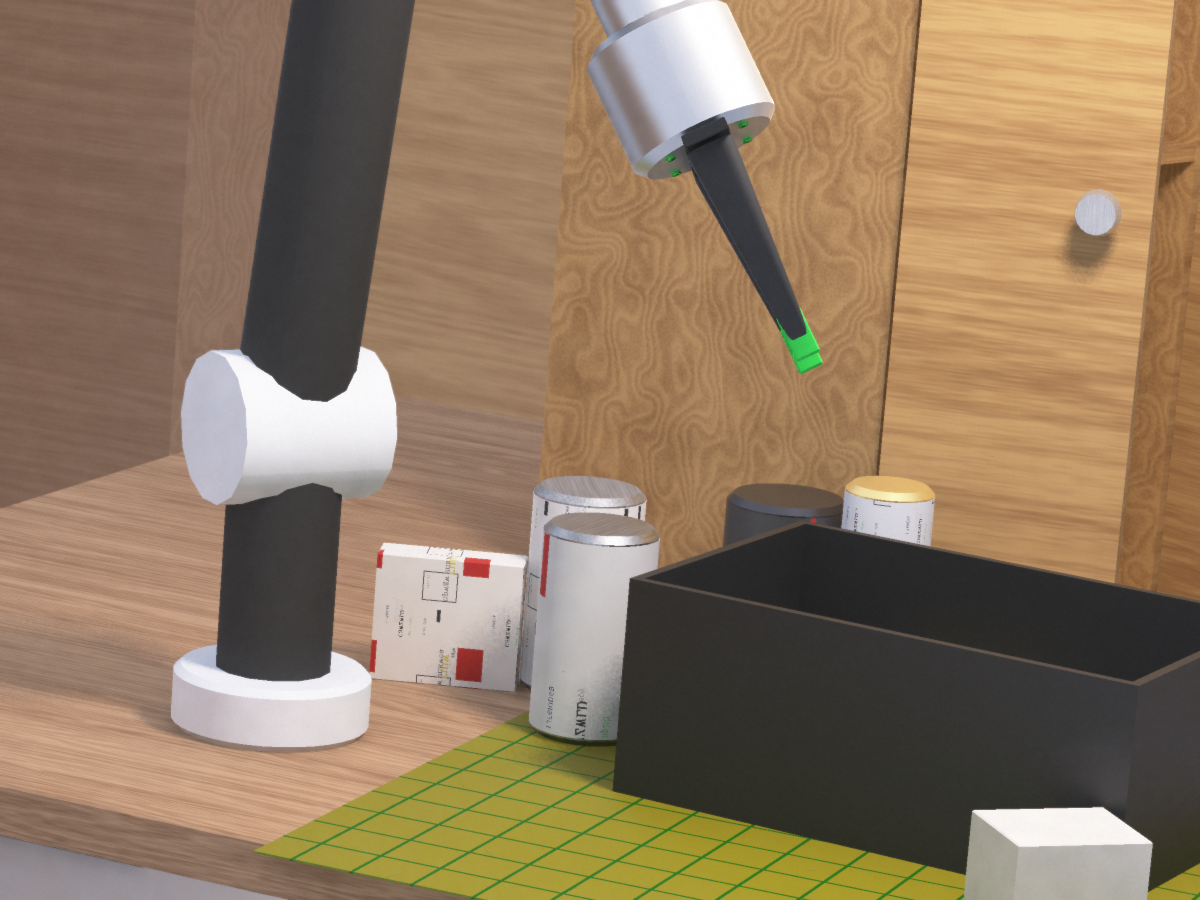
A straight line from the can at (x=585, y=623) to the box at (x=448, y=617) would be 0.5 ft long.
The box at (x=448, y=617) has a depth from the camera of 9.0 ft.
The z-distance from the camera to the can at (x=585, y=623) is 8.6 ft.
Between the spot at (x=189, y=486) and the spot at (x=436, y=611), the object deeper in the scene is the spot at (x=189, y=486).
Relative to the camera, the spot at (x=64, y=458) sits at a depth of 14.4 ft.
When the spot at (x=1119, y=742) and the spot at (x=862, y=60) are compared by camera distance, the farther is the spot at (x=862, y=60).
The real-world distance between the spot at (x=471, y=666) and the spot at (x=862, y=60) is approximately 1.4 ft.
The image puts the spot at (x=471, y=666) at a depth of 9.0 ft.
